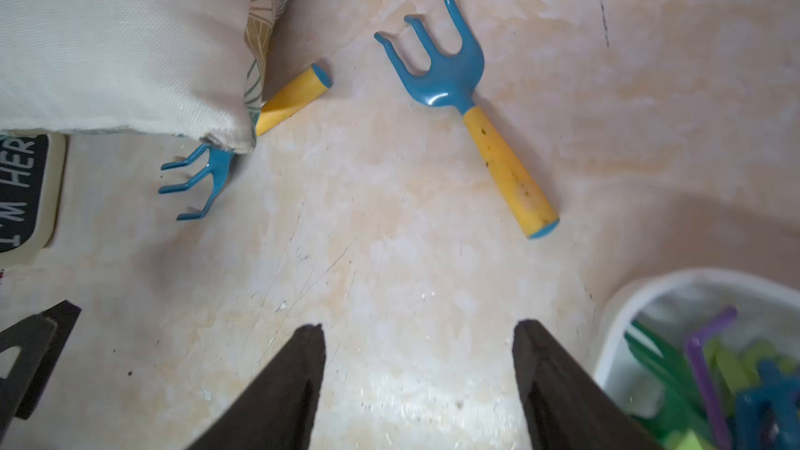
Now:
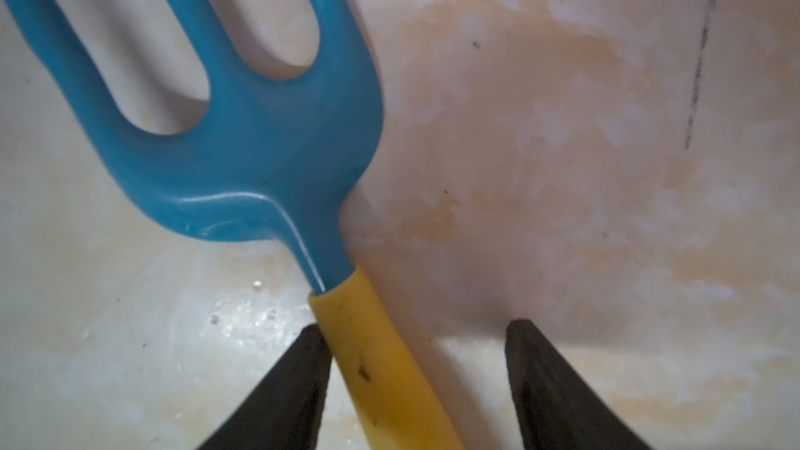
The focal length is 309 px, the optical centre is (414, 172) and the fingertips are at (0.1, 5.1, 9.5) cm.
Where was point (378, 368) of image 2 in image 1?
[487, 130]
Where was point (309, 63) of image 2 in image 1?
[458, 51]
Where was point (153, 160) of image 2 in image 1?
[417, 84]
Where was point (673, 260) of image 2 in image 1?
[616, 90]
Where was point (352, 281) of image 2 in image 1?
[477, 106]
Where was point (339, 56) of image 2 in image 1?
[469, 45]
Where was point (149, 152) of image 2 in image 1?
[416, 82]
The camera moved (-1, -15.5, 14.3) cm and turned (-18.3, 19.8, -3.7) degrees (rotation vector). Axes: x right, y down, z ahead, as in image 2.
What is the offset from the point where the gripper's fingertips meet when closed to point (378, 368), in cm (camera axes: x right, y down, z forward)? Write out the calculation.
Same point in image 1: (487, 130)
Lens distortion: small
Corrected for the turn = (487, 130) rotated by (18.3, -19.8, 3.7) degrees = (386, 24)
Parallax in y = 24 − 368 = -344 px
Pixels from centre = 24 − 172 = -148 px
Depth = (focal length × move down − pixels from centre × move ahead) ÷ parallax = (309 × (-15.5) − (-148) × 14.3) ÷ (-344) = (-4789.5 − (-2116.4)) ÷ (-344) = -2673.1 ÷ (-344) = 7.8 cm
Right of the camera ≈ -0.9 cm
Down from the camera ≈ 4.6 cm
From the fingertips = (right, down, depth) − fingertips = (-0.9, 4.6, 7.8) − (0.1, 5.1, 9.5) = (-1.0, -0.5, -1.7) cm
Between the fingers? maybe
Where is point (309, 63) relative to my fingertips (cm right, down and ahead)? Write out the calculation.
Same point in image 1: (458, 51)
Lens distortion: small, but non-square pixels can throw off triangulation
Estimated depth ≈ 8.9 cm
Right of the camera ≈ -3.0 cm
Down from the camera ≈ -2.9 cm
From the fingertips = (right, down, depth) − fingertips = (-3.0, -2.9, 8.9) − (0.1, 5.1, 9.5) = (-3.1, -8.0, -0.6) cm
Between the fingers? no
